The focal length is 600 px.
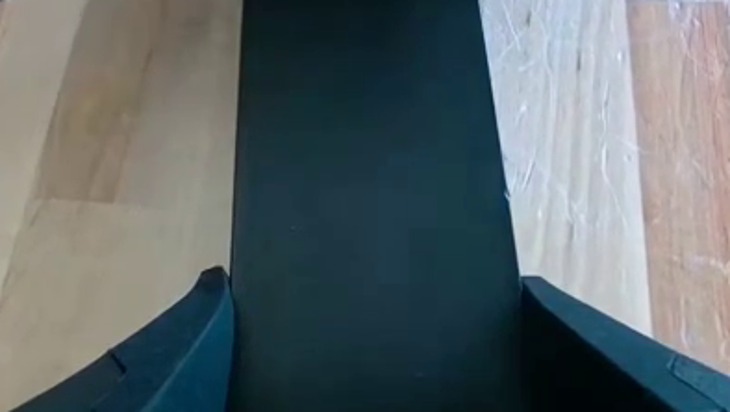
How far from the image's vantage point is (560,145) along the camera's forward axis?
177 millimetres

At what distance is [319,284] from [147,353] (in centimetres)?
3.3

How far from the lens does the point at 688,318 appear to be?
0.16 meters

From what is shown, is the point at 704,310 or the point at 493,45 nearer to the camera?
the point at 704,310

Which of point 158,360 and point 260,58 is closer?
point 158,360

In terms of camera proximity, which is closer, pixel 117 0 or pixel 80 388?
pixel 80 388

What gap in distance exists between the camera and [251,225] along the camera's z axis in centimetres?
10.1

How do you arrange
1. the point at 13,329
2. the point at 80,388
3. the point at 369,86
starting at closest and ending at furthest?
the point at 80,388 → the point at 369,86 → the point at 13,329

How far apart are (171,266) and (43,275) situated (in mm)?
37

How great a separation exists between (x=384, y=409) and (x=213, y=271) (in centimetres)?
3.6

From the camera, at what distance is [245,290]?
9.6 centimetres

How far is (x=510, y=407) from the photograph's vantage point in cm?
9.1

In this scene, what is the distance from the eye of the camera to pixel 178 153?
0.582ft

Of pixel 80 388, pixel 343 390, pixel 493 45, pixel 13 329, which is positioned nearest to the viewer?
pixel 80 388

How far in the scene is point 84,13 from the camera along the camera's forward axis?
7.68 inches

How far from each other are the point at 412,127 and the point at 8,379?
129 mm

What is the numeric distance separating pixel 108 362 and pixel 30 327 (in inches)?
4.43

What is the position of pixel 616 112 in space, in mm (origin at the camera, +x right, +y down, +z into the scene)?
(73, -27, 181)

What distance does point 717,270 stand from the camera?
16.5 centimetres

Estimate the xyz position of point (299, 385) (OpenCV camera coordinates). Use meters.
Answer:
(-0.010, 0.027, 0.090)

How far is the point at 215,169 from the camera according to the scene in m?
0.17

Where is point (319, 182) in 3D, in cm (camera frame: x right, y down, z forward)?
(-0.8, -0.4, 10.4)

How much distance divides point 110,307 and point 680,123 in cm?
17.0
